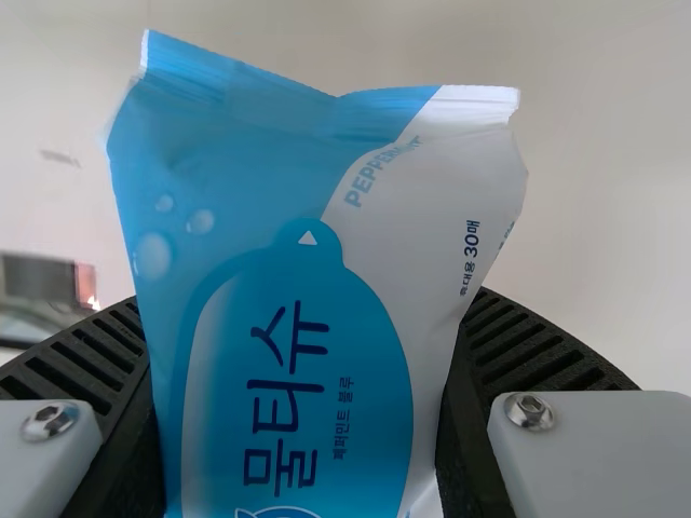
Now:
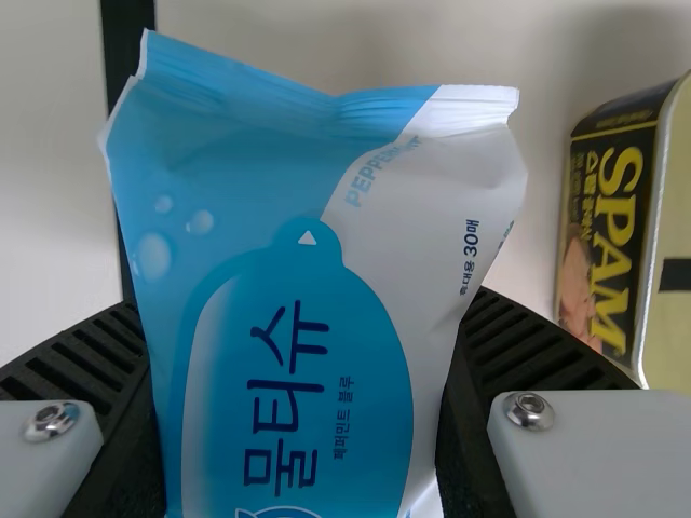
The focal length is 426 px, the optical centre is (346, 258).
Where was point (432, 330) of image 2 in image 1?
moved
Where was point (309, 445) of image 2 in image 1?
moved
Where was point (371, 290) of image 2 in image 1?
moved
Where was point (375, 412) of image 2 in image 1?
moved
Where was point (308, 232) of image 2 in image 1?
moved
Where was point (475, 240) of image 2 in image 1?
moved
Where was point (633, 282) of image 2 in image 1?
out of view
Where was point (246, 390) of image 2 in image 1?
moved
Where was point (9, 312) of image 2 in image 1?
out of view
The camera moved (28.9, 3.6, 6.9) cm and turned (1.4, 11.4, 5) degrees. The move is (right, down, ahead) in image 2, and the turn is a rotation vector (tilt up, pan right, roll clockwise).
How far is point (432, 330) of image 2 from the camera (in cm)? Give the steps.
Match in image 1: it moved, so can't triangulate
Estimated depth ≈ 7.8 cm
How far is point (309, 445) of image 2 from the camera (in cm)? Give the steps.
Match in image 1: it moved, so can't triangulate
Estimated depth ≈ 7.5 cm
